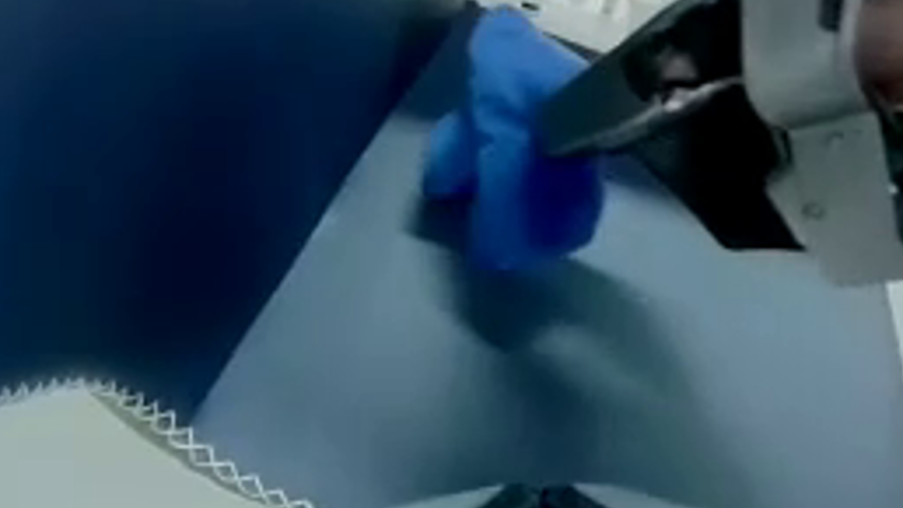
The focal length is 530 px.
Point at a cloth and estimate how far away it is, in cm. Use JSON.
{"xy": [540, 208], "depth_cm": 23.2}
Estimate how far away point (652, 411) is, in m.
0.245
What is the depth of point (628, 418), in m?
0.240
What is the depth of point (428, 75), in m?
0.340
